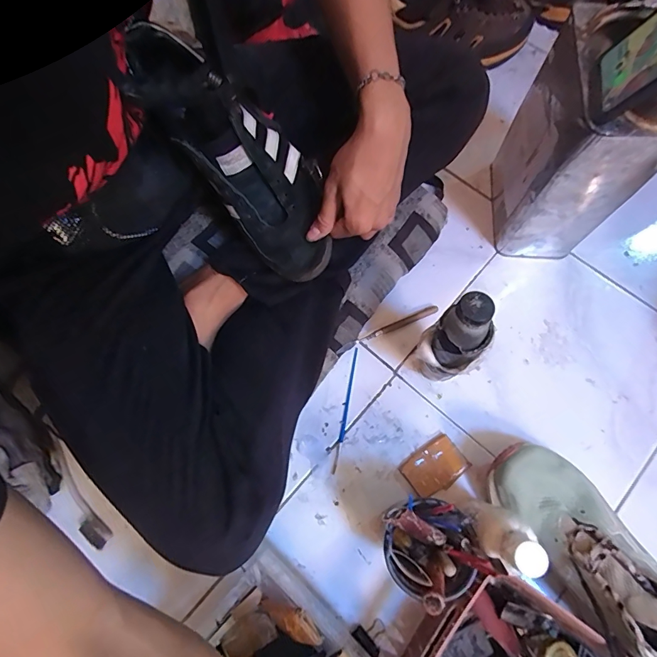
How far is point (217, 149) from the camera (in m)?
0.379
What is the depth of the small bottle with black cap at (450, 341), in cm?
44.6
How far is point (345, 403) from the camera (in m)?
0.523
